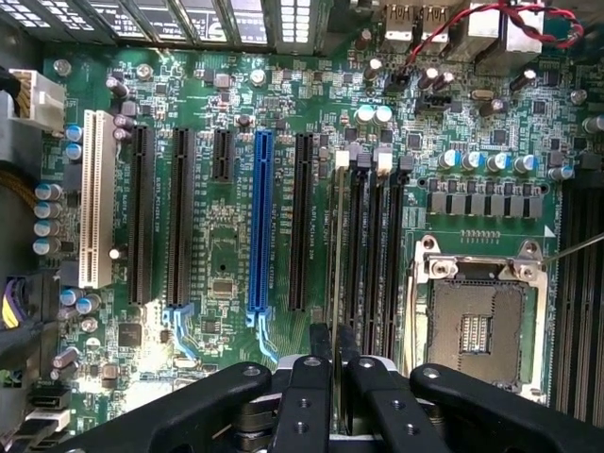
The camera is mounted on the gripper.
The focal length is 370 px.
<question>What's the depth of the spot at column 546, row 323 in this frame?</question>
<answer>The camera is 198 mm from the spot at column 546, row 323.</answer>
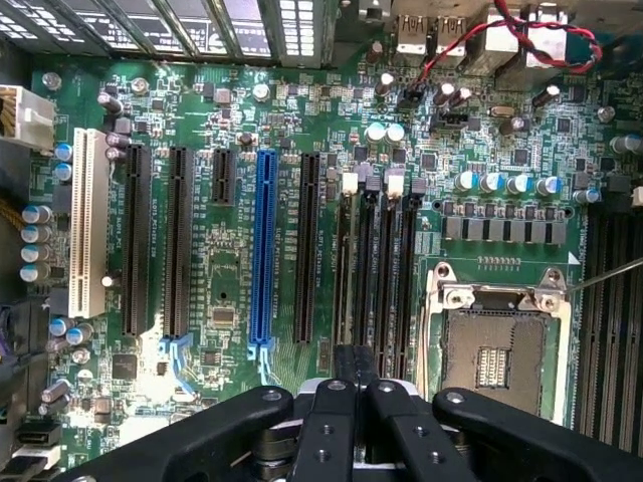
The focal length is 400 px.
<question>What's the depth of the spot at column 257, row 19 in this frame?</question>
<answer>The camera is 189 mm from the spot at column 257, row 19.</answer>
